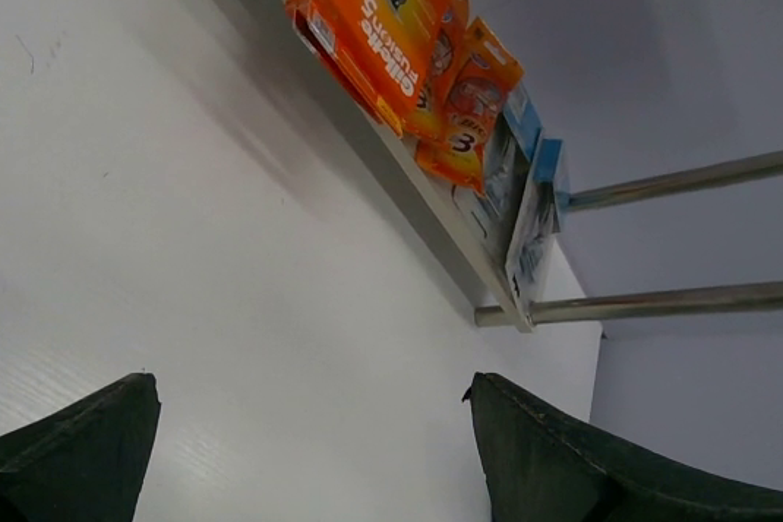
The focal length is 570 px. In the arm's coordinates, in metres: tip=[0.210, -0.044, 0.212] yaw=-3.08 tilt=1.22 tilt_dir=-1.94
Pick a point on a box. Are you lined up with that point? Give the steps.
Box: at (366, 18)
Spot straight below the gripper: (16, 392)
Offset right in the picture ≈ 0.141 m
Offset up in the picture ≈ 0.224 m
Picture right, in the arm's axes = (cos(yaw), sin(yaw)) = (cos(-3.08), sin(-3.08)) = (-0.998, -0.062)
Picture up, in the arm's axes = (-sin(yaw), cos(yaw)) = (0.062, -0.998)
Move = offset right × picture right + offset up × picture up = 0.141 × (-0.998, -0.062) + 0.224 × (0.062, -0.998) = (-0.127, -0.232) m
New position = tip + move = (0.210, -0.044) + (-0.127, -0.232) = (0.083, -0.276) m
Distance to move = √((-0.127)² + (-0.232)²) = 0.264 m
Lined up (within 0.02 m)? 0.264 ≥ 0.02, so no
